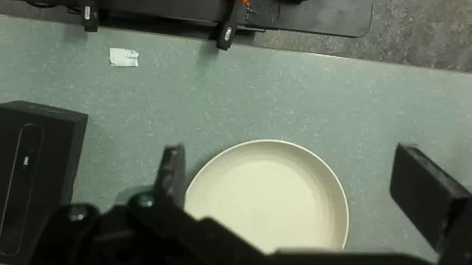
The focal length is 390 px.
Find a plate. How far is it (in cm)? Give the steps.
Position in the image: (265, 188)
Endpoints: (208, 162), (347, 232)
Size in the image = sqrt((347 - 208)**2 + (232 - 162)**2) = 156 px
True size ~ 23.6 cm
Depth = focal length * true size / size in the image = 390 * 23.6 / 156 = 59.0 cm
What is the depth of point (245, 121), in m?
0.60
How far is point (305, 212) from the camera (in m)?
0.61
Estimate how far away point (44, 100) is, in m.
0.57
